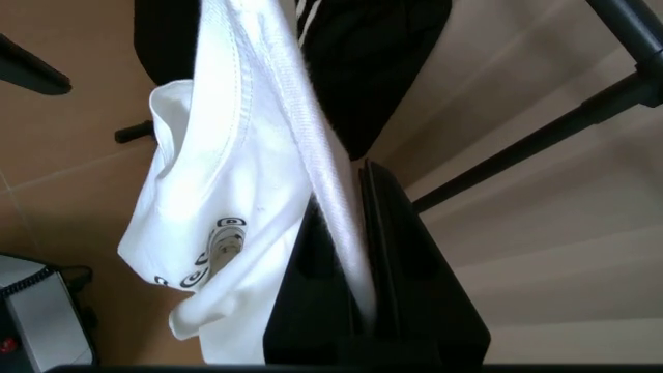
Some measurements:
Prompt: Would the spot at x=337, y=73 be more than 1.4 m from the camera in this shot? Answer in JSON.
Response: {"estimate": false}

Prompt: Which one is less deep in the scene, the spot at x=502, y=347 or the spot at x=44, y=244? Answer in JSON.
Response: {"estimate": "spot at x=502, y=347"}

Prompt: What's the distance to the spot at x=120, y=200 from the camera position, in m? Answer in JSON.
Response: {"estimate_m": 1.099}

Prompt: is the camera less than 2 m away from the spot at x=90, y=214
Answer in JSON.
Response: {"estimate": true}

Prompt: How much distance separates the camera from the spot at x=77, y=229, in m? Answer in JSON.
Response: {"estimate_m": 1.018}

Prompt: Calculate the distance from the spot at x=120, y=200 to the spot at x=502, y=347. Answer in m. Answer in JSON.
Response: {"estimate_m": 1.205}

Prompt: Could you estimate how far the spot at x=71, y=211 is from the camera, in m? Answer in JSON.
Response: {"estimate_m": 1.029}

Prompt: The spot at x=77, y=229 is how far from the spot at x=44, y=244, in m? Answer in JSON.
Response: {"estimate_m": 0.086}

